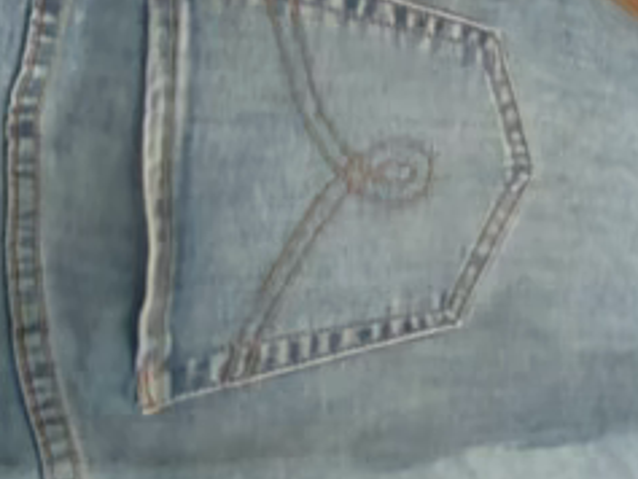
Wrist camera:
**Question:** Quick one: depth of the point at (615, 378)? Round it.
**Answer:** 37 cm

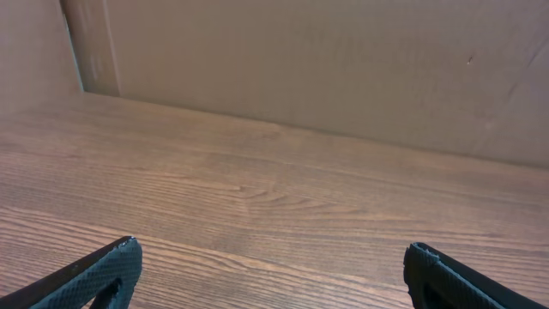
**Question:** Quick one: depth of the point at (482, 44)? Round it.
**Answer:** 48 cm

